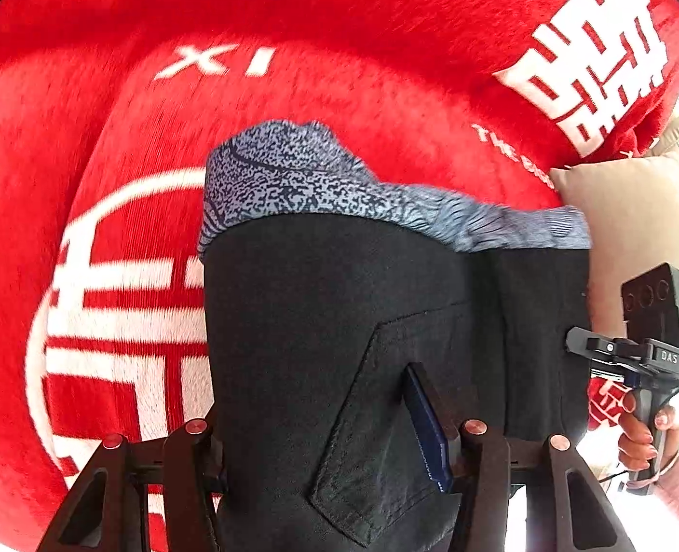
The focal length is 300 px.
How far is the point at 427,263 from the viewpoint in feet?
0.419

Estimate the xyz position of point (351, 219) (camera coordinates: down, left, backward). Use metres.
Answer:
(-0.019, -0.004, -0.099)

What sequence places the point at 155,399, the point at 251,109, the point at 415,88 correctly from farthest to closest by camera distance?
the point at 415,88 > the point at 251,109 > the point at 155,399

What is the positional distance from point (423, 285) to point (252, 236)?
0.074 m

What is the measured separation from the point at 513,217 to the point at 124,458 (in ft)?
0.740

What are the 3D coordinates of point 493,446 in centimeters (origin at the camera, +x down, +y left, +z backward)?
(4.6, -4.3, -6.3)

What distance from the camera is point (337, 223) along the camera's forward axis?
9.5 centimetres

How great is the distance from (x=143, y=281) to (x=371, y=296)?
0.441 ft

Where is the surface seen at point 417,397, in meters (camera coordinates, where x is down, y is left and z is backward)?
(0.041, -0.027, -0.092)

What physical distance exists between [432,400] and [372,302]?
4.0 centimetres

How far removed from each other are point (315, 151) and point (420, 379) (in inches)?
3.54

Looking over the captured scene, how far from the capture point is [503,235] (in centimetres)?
16.3

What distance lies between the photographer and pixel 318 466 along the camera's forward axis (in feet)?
0.264

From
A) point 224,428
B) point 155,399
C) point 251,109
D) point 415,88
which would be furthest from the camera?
point 415,88

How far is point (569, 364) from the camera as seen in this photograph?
0.166m

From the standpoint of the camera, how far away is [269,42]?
21.8 centimetres

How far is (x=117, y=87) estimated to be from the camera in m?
0.162

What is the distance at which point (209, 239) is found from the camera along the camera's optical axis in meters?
0.096

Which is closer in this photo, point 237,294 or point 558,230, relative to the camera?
point 237,294

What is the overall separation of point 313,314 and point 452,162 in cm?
25.6

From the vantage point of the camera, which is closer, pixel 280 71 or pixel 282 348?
pixel 282 348

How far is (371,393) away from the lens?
0.096m

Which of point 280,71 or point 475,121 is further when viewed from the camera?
point 475,121
